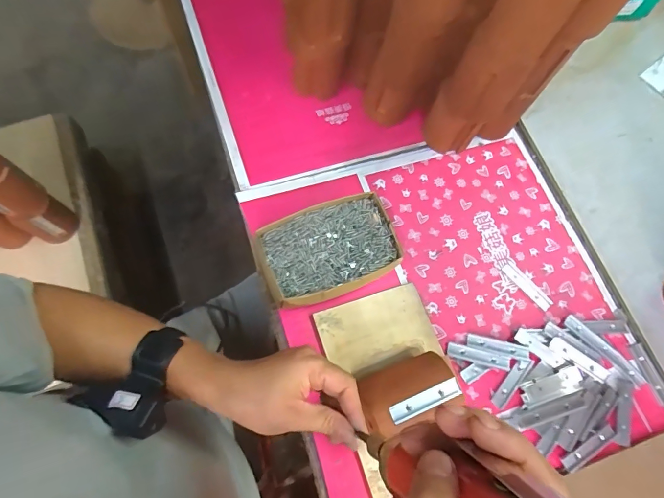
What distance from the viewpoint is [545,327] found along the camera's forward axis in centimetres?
52.5

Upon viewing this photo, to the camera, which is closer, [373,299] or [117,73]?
[373,299]

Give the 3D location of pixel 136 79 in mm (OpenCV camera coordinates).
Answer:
(-732, -634, 1459)

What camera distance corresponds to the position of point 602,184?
599 millimetres

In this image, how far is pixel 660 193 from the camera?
1.945 ft

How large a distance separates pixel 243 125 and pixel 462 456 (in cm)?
53.1

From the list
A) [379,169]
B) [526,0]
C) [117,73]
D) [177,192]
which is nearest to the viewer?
[526,0]

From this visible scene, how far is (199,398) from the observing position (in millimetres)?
352

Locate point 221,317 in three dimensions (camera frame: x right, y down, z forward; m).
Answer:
(-0.171, 0.106, 0.604)

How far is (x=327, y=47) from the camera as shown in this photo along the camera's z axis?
1.814 ft

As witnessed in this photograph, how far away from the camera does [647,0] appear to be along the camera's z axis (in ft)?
2.157

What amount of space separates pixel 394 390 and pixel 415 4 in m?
0.417

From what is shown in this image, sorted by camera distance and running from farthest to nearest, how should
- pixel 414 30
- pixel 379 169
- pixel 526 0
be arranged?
pixel 379 169
pixel 414 30
pixel 526 0

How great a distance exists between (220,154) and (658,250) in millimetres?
1098

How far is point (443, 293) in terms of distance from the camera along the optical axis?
53.8cm

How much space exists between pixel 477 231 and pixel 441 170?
110 millimetres

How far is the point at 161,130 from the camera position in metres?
1.512

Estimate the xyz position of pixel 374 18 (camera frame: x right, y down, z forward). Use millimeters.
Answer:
(57, -308, 523)

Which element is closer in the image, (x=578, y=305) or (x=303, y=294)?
(x=303, y=294)

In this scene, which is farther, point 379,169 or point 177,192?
point 177,192

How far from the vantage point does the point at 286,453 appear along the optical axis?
1.021 meters

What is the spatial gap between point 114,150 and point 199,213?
0.344 meters

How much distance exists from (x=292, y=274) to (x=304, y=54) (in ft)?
1.059
